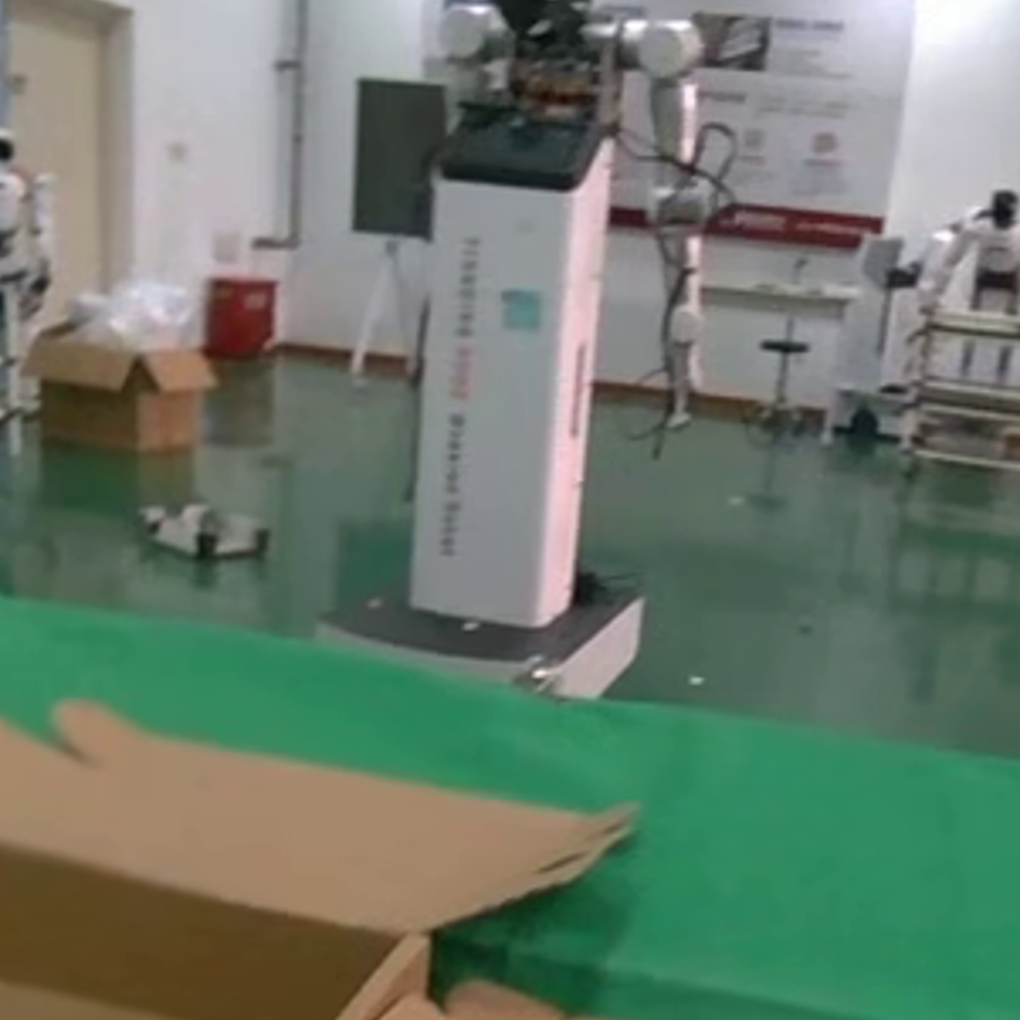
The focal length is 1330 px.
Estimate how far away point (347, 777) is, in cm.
68.2
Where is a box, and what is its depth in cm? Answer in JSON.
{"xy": [106, 398], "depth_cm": 540.8}
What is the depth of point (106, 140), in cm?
642.3
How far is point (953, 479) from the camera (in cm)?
600.3
